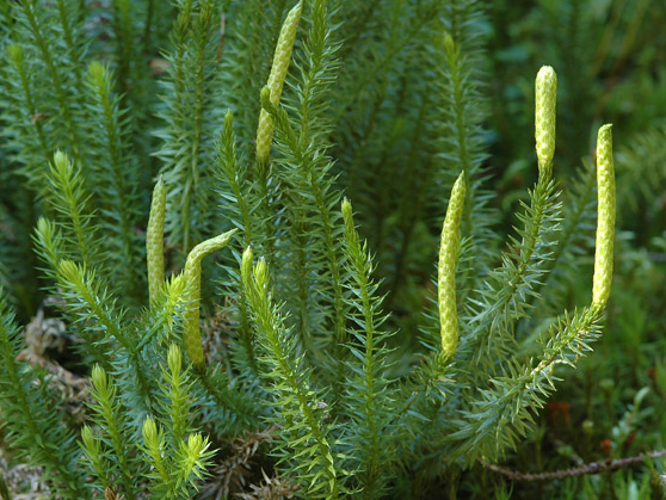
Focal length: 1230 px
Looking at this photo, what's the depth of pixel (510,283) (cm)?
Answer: 22.0cm
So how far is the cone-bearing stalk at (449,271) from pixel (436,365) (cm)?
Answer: 2.1cm
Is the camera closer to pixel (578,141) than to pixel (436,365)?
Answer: no
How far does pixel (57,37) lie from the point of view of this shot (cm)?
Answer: 25.3cm
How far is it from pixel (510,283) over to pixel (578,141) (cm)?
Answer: 15.8cm
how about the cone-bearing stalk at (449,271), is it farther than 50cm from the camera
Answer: no
